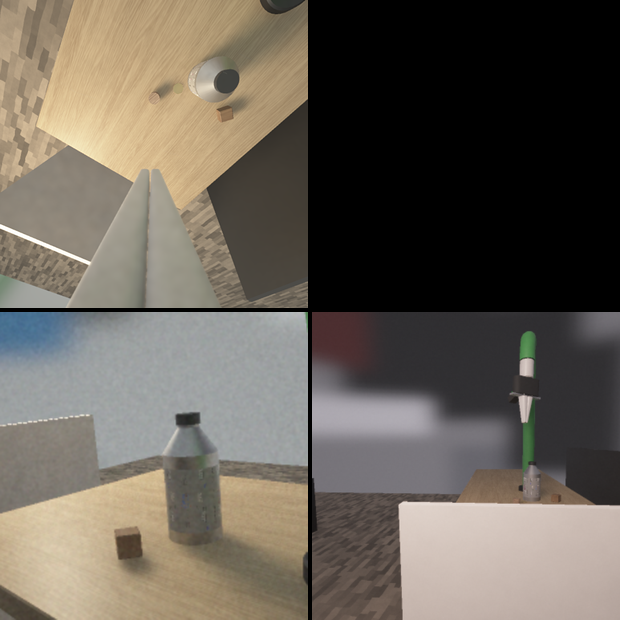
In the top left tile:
1. Relative to the hand, does the coin fall on the left or right?
right
2. If we only count the gripper's forward direction, how far is the cylinder from the fingertips? (in inches) A rough figure will do. Number only.
11
3. Check the distance from my fingertips to the block. (in inches) A rough figure will do. Number only.
12
4. To reach the bottle, how far do I go left or right, up or down, forward or back? (in inches) A rough figure will do. Number only. Positive means right and down and forward.
[3, -3, 6]
